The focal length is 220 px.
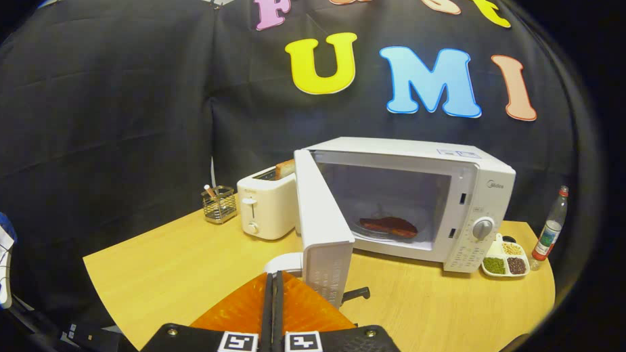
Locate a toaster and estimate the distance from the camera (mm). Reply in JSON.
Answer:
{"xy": [266, 207], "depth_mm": 477}

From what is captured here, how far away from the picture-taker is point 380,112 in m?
0.76

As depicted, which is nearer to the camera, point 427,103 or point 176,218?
point 427,103

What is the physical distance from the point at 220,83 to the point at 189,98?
0.18m

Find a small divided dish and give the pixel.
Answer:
(505, 260)

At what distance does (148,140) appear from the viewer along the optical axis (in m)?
0.78

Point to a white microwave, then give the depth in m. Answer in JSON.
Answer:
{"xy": [449, 204], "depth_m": 0.311}

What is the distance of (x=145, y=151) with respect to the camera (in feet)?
2.53

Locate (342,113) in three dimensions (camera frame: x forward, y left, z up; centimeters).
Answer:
(81.7, -11.9, 27.4)

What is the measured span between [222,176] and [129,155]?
20.19 inches

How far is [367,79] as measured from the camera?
2.439ft

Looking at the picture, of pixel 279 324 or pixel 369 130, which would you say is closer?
pixel 279 324

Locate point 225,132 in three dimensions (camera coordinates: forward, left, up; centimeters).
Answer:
(104.0, 43.7, 26.0)

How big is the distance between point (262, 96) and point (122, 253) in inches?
35.49

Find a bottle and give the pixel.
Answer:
(551, 231)

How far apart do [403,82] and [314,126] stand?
1.338 ft

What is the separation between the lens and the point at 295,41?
2.691 ft

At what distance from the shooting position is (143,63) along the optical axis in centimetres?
65.2

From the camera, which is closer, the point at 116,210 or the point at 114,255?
the point at 114,255

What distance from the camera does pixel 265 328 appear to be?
0.07 metres

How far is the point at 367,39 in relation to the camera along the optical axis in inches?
27.40

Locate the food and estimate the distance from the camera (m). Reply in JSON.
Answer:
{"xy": [390, 227], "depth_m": 0.454}

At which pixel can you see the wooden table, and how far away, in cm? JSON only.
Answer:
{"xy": [192, 267], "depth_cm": 39.0}
